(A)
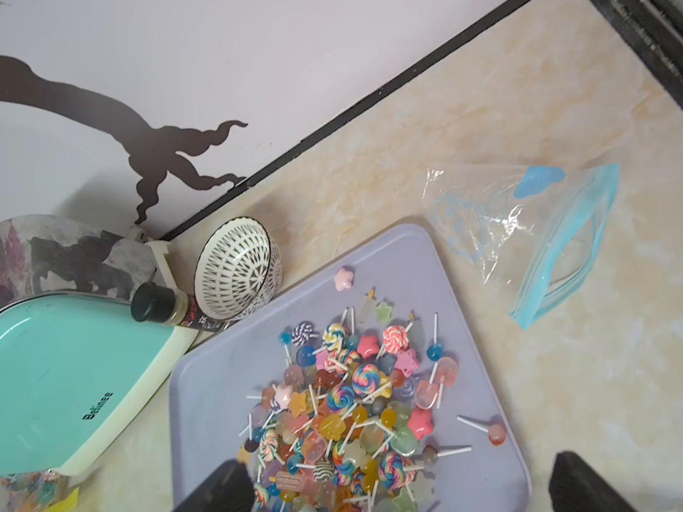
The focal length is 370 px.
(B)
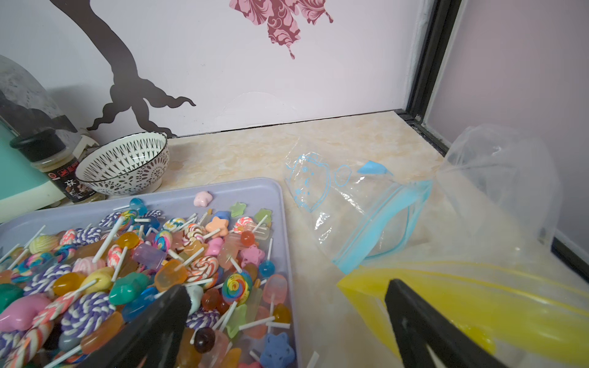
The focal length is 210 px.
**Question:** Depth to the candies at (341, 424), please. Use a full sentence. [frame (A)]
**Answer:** The estimated depth of the candies at (341, 424) from the camera is 35.6 centimeters.

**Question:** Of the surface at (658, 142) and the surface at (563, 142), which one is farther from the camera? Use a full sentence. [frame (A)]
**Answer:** Checking the surface at (563, 142) against the surface at (658, 142), the farther from the camera turns out to be the surface at (563, 142).

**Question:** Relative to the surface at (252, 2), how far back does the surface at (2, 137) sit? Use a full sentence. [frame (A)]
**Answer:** Compared with the surface at (252, 2), the surface at (2, 137) is farther from the lens by 7.7 centimeters.

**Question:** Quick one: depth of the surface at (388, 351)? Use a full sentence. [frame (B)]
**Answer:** From where the picture was taken, the surface at (388, 351) is about 15.4 centimeters away.

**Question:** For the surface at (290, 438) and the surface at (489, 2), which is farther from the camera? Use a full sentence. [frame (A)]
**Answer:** Depth comparison of the surface at (290, 438) and the surface at (489, 2): the farther is the surface at (489, 2).

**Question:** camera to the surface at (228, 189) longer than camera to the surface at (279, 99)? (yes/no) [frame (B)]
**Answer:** no

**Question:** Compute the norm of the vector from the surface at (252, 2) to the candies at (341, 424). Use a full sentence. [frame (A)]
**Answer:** The distance separating the surface at (252, 2) and the candies at (341, 424) is roughly 42.4 centimeters.

